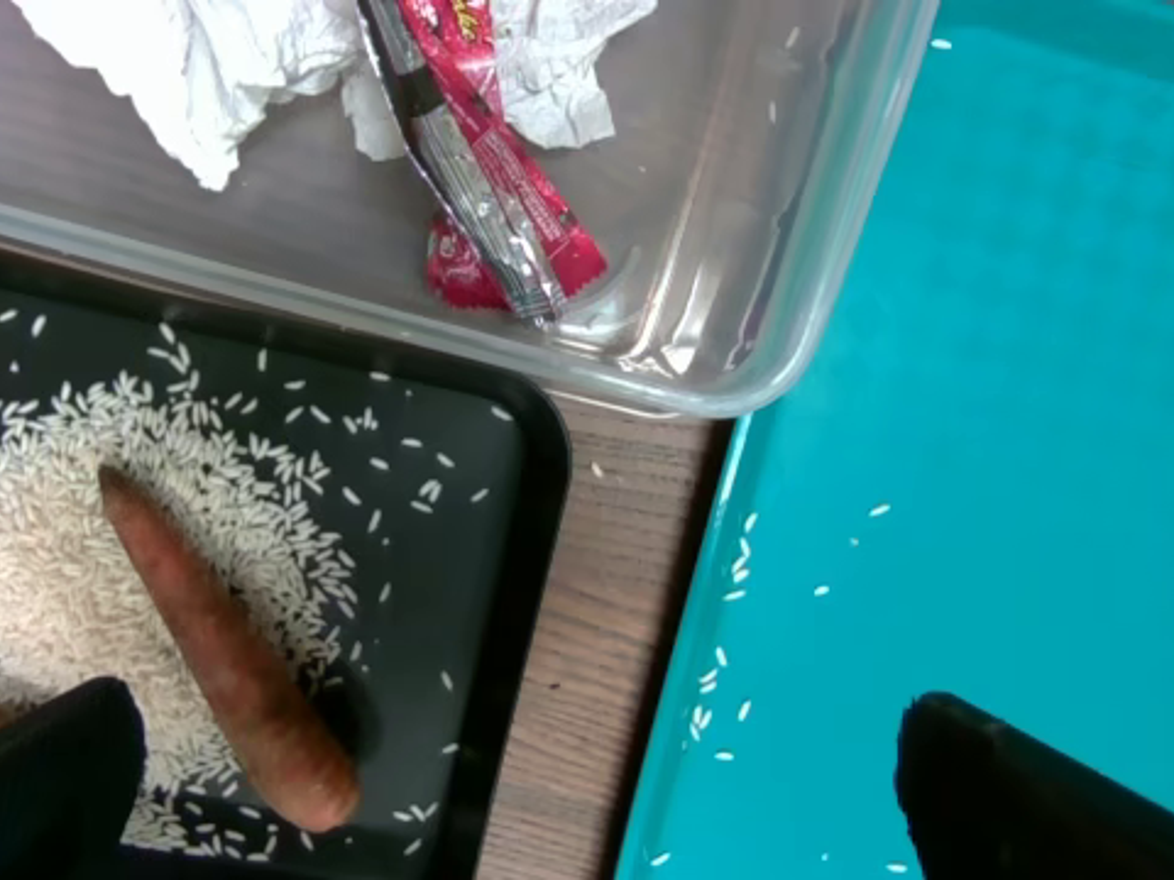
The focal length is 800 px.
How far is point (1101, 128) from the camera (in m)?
0.252
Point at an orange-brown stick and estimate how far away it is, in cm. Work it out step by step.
Location: (216, 646)
Edge pixels: (101, 476), (336, 825)
Size in the image = sqrt((336 - 101)^2 + (825 - 476)^2) = 421 px
Physical size ≈ 12.5 cm
Depth = focal length * physical size / size in the image = 800 * 12.5 / 421 = 23.8 cm
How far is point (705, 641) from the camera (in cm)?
26.0
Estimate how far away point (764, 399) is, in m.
0.150
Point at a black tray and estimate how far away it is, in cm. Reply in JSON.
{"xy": [475, 539], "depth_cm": 25.4}
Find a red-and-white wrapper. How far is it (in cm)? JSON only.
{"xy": [485, 206], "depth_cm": 20.3}
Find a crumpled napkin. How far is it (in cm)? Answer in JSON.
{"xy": [206, 62], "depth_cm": 19.9}
